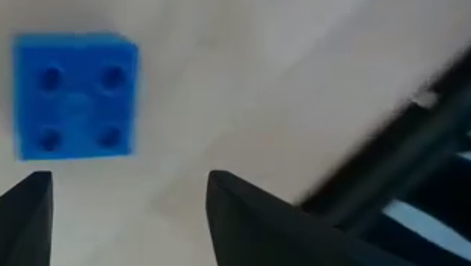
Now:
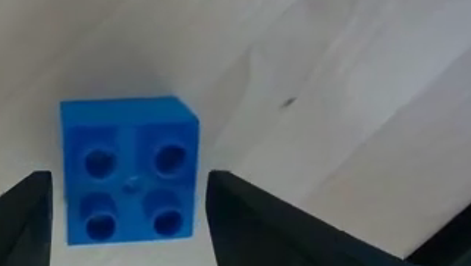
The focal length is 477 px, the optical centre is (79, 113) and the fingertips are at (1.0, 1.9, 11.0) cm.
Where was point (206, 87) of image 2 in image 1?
[139, 23]
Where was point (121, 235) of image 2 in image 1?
[69, 149]
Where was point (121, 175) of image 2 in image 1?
[68, 98]
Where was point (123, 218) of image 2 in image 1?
[71, 133]
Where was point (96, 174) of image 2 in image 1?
[45, 94]
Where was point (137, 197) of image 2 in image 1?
[82, 115]
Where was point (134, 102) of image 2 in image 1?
[80, 36]
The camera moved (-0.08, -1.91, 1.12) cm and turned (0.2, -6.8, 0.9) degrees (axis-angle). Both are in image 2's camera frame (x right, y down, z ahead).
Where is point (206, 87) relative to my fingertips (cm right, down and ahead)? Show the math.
Match in image 1: (139, 23)
Lens distortion: small
Corrected for the turn = (139, 23) rotated by (-0.2, 6.8, -0.9) degrees = (196, 21)
Shift in y = 21 - 87 = -66 px
Pixels from centre = 21 - 113 = -92 px
Depth = (focal length * move down - pixels from centre * move ahead) / shift = (477 * (-1.91) - (-92) * 1.12) / (-66) = (-911.07 - (-103.04)) / (-66) = -808.03 / (-66) = 12.2 cm
Right of the camera = (x - centre x) * depth / focal length = (206 - 79) * 12.2 / 477 = 3.2 cm
Down from the camera = (y - centre y) * depth / focal length = (87 - 113) * 12.2 / 477 = -0.7 cm
Offset = (right, down, depth) - fingertips = (3.2, -0.7, 12.2) - (1.0, 1.9, 11.0) = (2.2, -2.6, 1.2) cm
Between the fingers? no
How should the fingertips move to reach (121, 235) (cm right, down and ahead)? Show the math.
Match in image 1: (69, 149)
Lens distortion: small
Corrected for the turn = (69, 149) rotated by (-0.2, 6.8, -0.9) degrees = (126, 151)
Shift in y = 151 - 235 = -84 px
Pixels from centre = 151 - 113 = 38 px
Depth = (focal length * move down - pixels from centre * move ahead) / shift = (477 * (-1.91) - 38 * 1.12) / (-84) = (-911.07 - 42.56) / (-84) = -953.63 / (-84) = 11.4 cm
Right of the camera = (x - centre x) * depth / focal length = (121 - 79) * 11.4 / 477 = 1.0 cm
Down from the camera = (y - centre y) * depth / focal length = (235 - 113) * 11.4 / 477 = 2.9 cm
Offset = (right, down, depth) - fingertips = (1.0, 2.9, 11.4) - (1.0, 1.9, 11.0) = (0.0, 1.0, 0.4) cm
Between the fingers? maybe
